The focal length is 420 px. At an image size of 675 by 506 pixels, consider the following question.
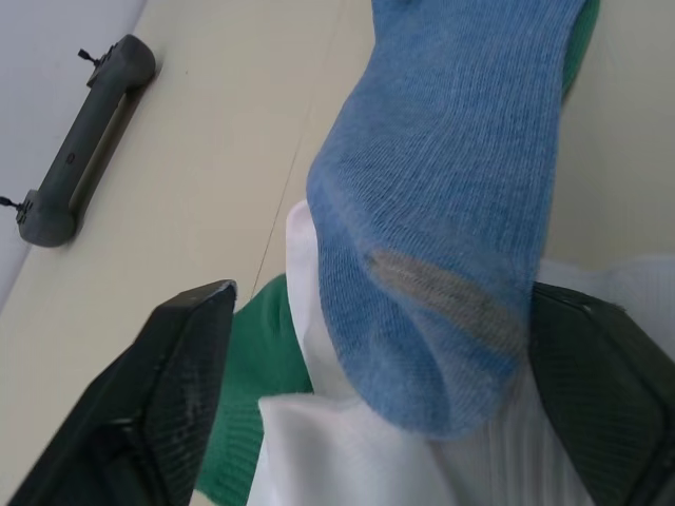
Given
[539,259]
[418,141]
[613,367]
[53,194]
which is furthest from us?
[53,194]

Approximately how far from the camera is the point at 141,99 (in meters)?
0.453

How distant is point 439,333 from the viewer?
0.261 feet

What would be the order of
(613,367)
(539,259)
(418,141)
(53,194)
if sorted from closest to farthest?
1. (613,367)
2. (539,259)
3. (418,141)
4. (53,194)

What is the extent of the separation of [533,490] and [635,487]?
0.023m

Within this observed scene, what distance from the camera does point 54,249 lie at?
449 millimetres

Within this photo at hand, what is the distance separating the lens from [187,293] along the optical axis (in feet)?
0.301

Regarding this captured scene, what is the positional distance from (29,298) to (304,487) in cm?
47.0

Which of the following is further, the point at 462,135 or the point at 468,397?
the point at 462,135

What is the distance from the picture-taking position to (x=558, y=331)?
7.7 cm

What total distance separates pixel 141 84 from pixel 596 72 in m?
0.429

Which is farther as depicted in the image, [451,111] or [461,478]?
[451,111]

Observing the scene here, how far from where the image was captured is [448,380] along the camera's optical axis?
0.078 m

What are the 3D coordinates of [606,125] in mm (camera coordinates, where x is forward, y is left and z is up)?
(116, -76, 35)

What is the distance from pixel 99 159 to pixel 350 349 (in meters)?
0.437

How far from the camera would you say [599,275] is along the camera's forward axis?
0.096 meters

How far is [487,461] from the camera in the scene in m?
0.083

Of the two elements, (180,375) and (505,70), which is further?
(505,70)

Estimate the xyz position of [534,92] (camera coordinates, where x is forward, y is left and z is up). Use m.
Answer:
(0.118, -0.056, 0.046)

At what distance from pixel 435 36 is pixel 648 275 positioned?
0.345ft

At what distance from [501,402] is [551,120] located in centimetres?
7.7

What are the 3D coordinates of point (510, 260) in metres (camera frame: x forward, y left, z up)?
(0.090, -0.038, -0.002)

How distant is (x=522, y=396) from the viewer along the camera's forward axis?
82 mm
